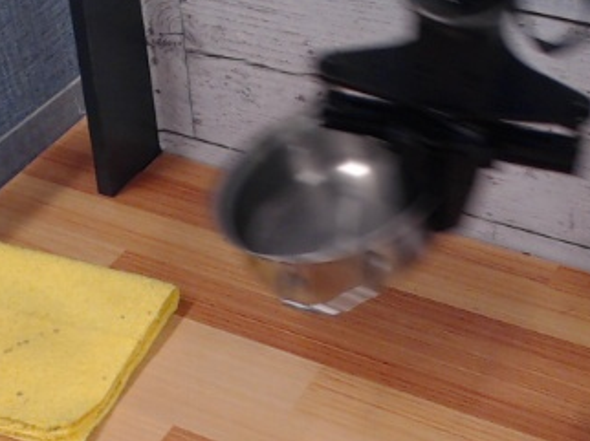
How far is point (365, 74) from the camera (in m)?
0.408
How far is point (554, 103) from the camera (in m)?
0.400
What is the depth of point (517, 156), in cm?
41.9
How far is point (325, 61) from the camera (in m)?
0.412
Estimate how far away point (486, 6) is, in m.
0.358
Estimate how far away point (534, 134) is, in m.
0.416
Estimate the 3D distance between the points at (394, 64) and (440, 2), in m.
0.051
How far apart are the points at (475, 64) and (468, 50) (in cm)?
0.6
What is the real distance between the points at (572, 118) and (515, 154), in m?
0.029
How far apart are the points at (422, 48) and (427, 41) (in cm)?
0.4
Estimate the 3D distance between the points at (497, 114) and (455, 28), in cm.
4.7
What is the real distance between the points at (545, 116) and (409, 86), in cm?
4.9
